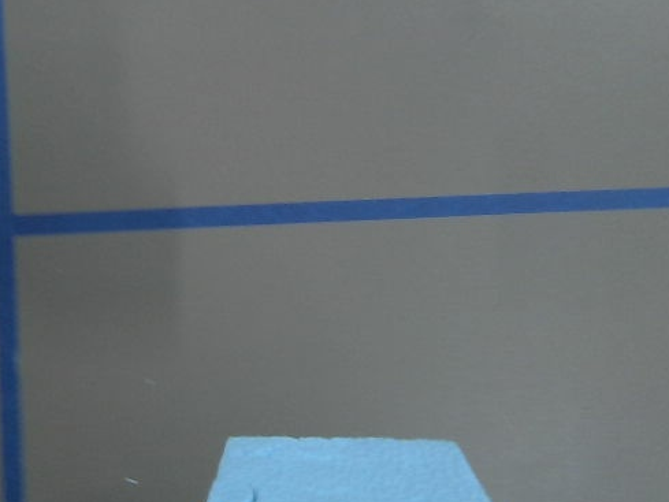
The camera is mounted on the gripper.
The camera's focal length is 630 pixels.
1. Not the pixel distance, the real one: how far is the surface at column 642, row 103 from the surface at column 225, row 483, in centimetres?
They're about 28.5 cm apart.
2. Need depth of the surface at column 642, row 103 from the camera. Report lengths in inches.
It's roughly 12.7 in from the lens.
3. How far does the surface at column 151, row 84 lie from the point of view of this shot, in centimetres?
28.6 cm.
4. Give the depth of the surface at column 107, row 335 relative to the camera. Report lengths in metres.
0.293 m, roughly.
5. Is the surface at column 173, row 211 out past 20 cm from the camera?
yes
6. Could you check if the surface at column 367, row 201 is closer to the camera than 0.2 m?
no
